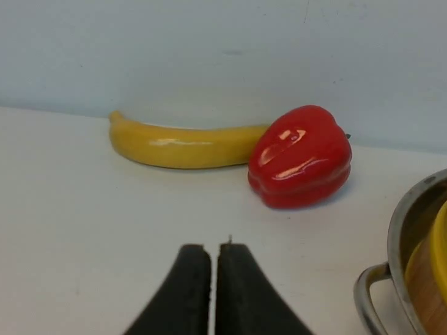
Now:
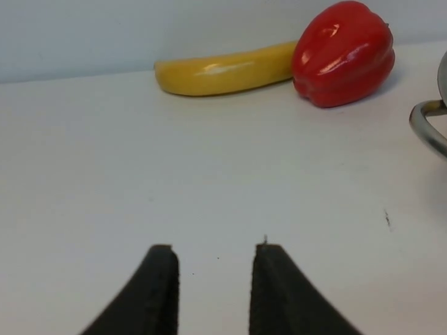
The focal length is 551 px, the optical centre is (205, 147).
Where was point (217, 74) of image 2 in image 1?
[173, 148]
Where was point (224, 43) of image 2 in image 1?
[187, 107]
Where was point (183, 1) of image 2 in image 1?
[153, 59]
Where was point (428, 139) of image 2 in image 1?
[368, 324]
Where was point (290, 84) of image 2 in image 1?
[245, 172]
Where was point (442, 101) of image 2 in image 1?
[387, 265]
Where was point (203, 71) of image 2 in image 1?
[159, 142]
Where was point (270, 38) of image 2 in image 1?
[234, 112]
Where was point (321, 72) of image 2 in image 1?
[276, 177]
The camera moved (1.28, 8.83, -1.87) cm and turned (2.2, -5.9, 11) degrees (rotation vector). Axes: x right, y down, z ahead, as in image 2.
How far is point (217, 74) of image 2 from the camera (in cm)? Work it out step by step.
Match in image 1: (173, 148)
Lens distortion: small
Without the rotation = (173, 148) rotated by (-2.2, 5.9, -11) degrees = (232, 170)
Shift in y = 170 − 74 = 96 px
Pixels from centre = 170 − 147 = 23 px
Depth = (focal length × move down − pixels from centre × move ahead) / shift = (551 × 8.83 − 23 × (-1.87)) / 96 = (4865.33 − (-43.01)) / 96 = 4908.34 / 96 = 51.1 cm
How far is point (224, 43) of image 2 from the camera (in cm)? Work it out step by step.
Match in image 1: (187, 107)
Lens distortion: small
Without the rotation = (187, 107) rotated by (-2.2, 5.9, -11) degrees = (238, 127)
Shift in y = 127 − 43 = 84 px
Pixels from centre = 127 − 147 = -20 px
Depth = (focal length × move down − pixels from centre × move ahead) / shift = (551 × 8.83 − (-20) × (-1.87)) / 84 = (4865.33 − 37.4) / 84 = 4827.93 / 84 = 57.5 cm
